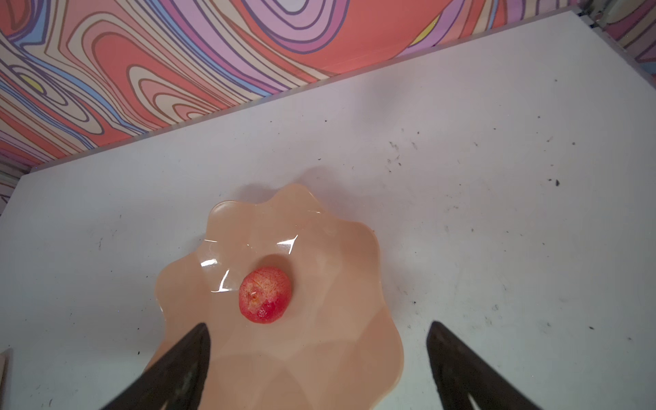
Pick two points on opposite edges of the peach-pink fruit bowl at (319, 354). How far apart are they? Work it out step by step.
Physical span ≈ 23.8 cm
Opposite edges: (155, 297), (383, 297)
Apparent span = 383 - 155 = 228 px
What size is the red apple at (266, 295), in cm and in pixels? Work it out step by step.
Physical span ≈ 5.5 cm
Opposite edges: (238, 295), (291, 295)
Apparent span = 291 - 238 = 53 px
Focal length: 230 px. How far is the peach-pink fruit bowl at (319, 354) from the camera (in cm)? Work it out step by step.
Distance from the camera = focal length · physical span / apparent span = 230 · 23.8 / 228 = 24.0 cm
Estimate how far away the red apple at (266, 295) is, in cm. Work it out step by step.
Distance from the camera = focal length · physical span / apparent span = 230 · 5.5 / 53 = 23.9 cm
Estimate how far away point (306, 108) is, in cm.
39.7
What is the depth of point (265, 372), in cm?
24.3
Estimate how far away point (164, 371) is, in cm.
6.9
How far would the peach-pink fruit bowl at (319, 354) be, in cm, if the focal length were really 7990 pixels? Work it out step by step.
Distance from the camera = focal length · physical span / apparent span = 7990 · 23.8 / 228 = 834.0 cm
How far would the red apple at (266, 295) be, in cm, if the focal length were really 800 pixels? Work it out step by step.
Distance from the camera = focal length · physical span / apparent span = 800 · 5.5 / 53 = 83.0 cm
